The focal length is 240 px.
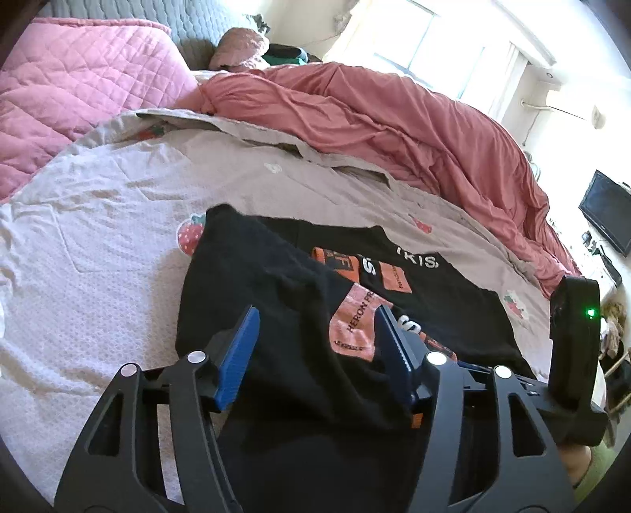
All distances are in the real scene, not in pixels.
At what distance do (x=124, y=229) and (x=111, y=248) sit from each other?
0.03 m

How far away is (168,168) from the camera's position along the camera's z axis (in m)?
0.29

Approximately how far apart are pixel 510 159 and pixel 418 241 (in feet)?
1.95

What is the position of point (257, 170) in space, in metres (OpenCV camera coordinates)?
(-0.096, -0.135, 0.383)

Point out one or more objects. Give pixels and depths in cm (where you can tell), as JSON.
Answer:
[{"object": "dark screen", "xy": [607, 213]}, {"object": "bed sheet", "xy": [99, 237]}, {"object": "pink quilted pillow", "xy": [71, 87]}, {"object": "salmon duvet", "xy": [394, 130], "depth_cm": 56.6}]

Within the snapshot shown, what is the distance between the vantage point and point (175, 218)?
0.776ft

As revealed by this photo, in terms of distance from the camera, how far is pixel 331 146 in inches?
21.15

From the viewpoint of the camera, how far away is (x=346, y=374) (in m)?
0.15

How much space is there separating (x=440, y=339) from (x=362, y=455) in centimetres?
15.3

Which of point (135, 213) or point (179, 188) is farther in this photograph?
point (179, 188)

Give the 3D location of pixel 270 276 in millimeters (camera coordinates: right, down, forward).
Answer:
(-35, 20, 190)

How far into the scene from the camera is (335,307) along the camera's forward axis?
0.19m

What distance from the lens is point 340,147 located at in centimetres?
54.8

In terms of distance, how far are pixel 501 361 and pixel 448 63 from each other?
398.5 centimetres

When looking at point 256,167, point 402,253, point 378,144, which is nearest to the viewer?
point 402,253

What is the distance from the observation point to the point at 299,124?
0.51m

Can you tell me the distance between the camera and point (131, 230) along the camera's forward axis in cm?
19.6

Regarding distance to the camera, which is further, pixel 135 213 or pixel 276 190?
pixel 276 190
